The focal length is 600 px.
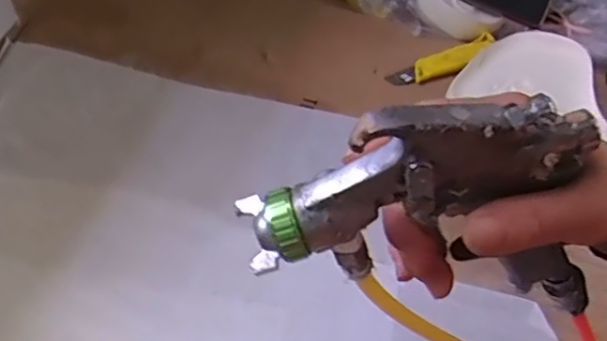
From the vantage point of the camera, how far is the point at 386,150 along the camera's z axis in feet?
0.732

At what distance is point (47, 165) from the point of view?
718 mm

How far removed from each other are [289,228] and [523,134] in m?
0.093

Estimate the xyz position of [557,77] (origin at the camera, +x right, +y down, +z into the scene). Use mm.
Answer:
(341, -125, 813)

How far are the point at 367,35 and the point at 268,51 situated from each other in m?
0.145

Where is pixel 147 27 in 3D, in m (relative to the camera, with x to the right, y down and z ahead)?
(-0.217, -0.199, 0.837)

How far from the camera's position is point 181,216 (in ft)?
2.276

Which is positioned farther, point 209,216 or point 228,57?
point 228,57

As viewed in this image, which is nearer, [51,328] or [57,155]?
[51,328]

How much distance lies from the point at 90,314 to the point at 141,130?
0.745 feet

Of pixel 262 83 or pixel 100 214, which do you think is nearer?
pixel 100 214

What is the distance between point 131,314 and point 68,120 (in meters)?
0.270

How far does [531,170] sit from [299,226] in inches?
3.63

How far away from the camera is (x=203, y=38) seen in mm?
820

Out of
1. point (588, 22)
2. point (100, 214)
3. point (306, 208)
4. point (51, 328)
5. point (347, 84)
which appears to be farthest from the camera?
point (588, 22)

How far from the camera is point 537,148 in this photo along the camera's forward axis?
23.1cm

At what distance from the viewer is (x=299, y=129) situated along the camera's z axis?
741mm

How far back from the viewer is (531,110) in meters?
0.218

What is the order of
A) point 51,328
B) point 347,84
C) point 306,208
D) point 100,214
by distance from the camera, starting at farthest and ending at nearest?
point 347,84 → point 100,214 → point 51,328 → point 306,208

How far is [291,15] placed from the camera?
83.4 centimetres

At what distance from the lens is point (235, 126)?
0.740 meters

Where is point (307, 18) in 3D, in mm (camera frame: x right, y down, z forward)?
(5, -211, 837)

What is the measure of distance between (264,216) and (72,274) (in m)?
0.470
